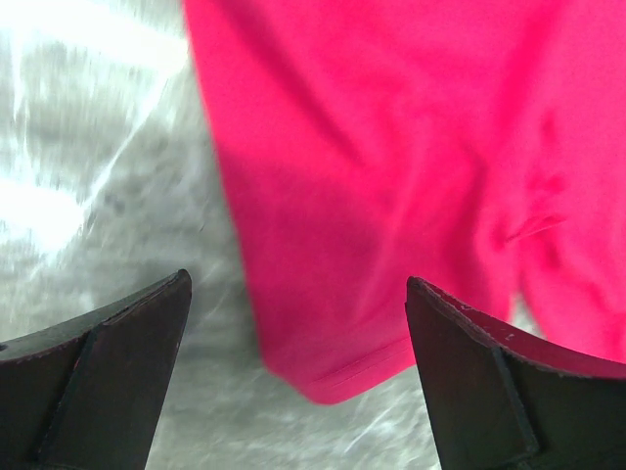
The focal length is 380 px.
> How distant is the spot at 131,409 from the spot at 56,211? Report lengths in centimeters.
roughly 7.9 cm
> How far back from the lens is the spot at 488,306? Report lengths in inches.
roughly 8.1 in
